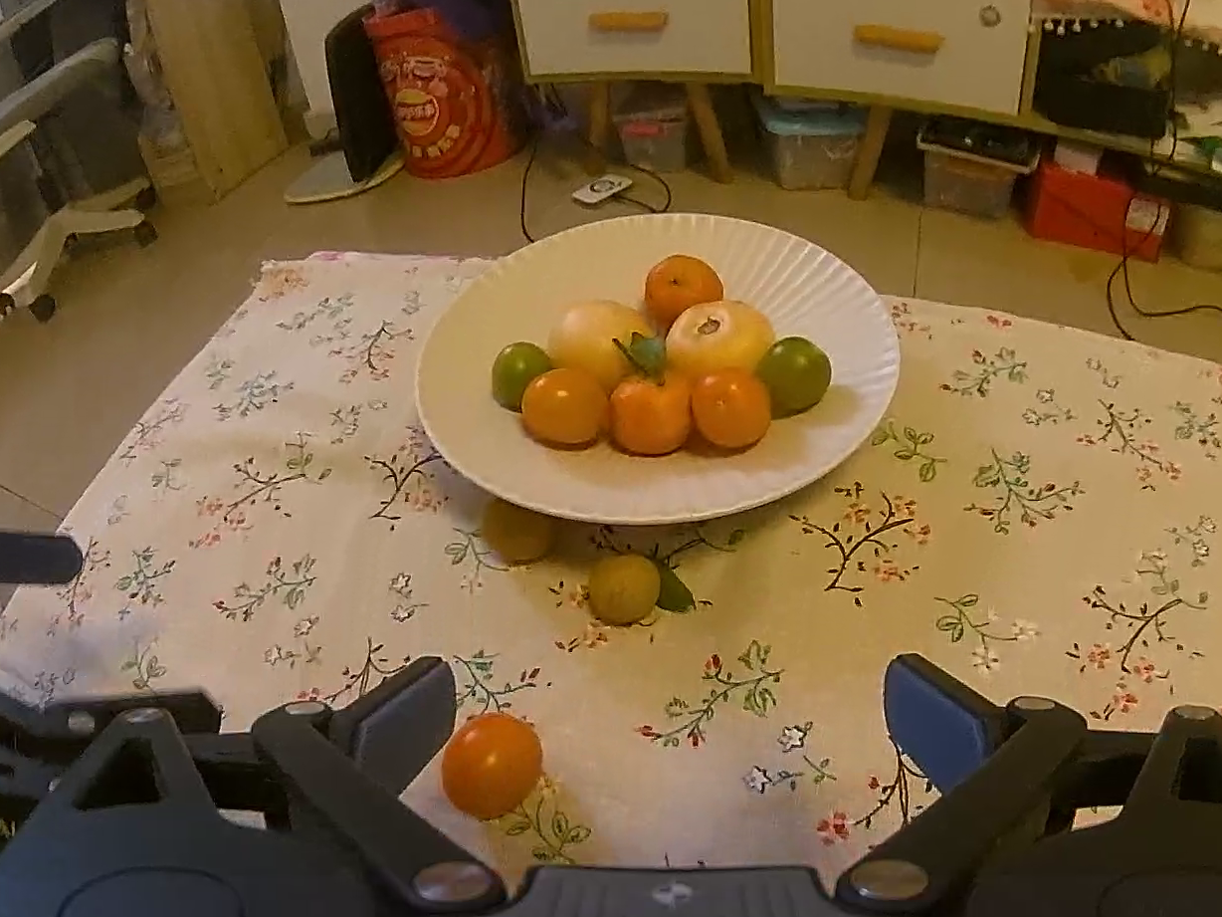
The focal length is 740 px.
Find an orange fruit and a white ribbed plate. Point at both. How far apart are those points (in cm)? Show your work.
Orange fruit: pixel (727, 398), depth: about 28.0 cm
White ribbed plate: pixel (811, 295), depth: about 34.4 cm
Gap across the image: about 7.5 cm
Depth gap = 34.4 - 28.0 = 6.4 cm
Total distance = sqrt(gap across the image^2 + depth gap^2) = sqrt(7.5^2 + 6.4^2) = 9.9 cm
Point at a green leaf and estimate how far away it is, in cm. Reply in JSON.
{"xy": [673, 591], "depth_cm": 27.6}
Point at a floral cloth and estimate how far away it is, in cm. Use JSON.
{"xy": [1099, 524], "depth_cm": 27.5}
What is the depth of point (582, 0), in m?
0.922
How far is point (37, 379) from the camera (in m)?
1.067
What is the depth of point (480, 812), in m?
0.215
